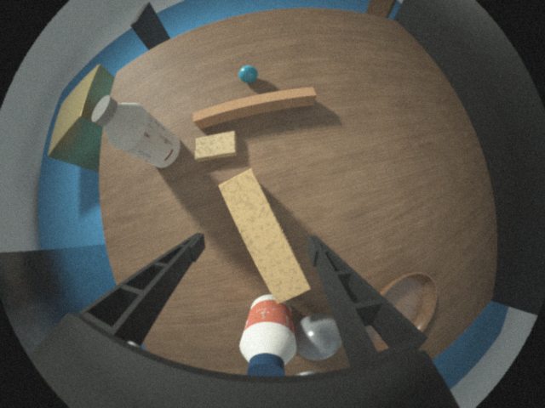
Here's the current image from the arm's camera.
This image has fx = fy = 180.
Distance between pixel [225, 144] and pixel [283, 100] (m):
0.097
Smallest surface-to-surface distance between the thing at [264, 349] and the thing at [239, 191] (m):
0.018
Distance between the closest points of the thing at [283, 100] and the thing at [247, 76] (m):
0.041
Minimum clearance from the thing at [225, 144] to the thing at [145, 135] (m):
0.031
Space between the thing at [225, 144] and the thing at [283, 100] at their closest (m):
0.021
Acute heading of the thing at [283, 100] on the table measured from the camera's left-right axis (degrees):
12
